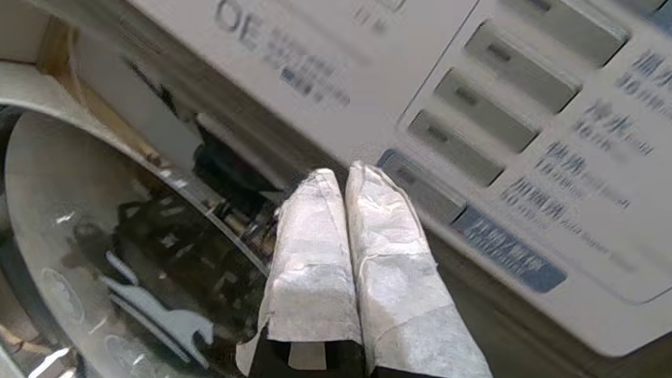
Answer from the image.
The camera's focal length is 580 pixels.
is the spot at (626, 139) nearer to camera compared to the spot at (404, 117)
Yes or no?
Answer: Yes
What distance separates the spot at (421, 14) from the camera? Answer in cm.
Answer: 13.7 centimeters
Is the spot at (613, 314) nearer than 30 centimeters to the camera or not? Yes or no?
Answer: Yes
